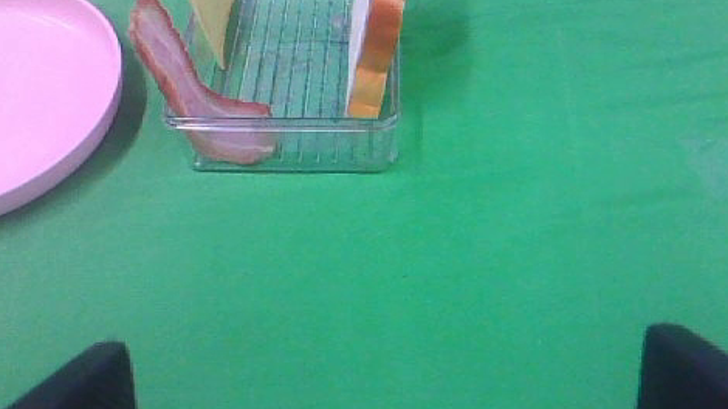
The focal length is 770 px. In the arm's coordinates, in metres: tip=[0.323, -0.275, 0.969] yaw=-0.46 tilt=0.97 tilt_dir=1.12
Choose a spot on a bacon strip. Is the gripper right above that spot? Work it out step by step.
Bacon strip: at (152, 31)
Where the gripper would land: below the picture
Gap right in the picture ≈ -0.118 m
Gap up in the picture ≈ 0.265 m
Picture right, in the arm's axes = (cos(yaw), sin(yaw)) = (cos(-0.46), sin(-0.46)) = (0.896, -0.444)
Picture up, in the arm's axes = (-sin(yaw), cos(yaw)) = (0.444, 0.896)
Move = gap right × picture right + gap up × picture up = -0.118 × (0.896, -0.444) + 0.265 × (0.444, 0.896) = (0.012, 0.290) m
Goal = tip + move = (0.323, -0.275) + (0.012, 0.290) = (0.335, 0.015) m
Length of the move = √(0.012² + 0.290²) = 0.290 m
Lined up (within 0.02 m)? 0.290 ≥ 0.02, so no
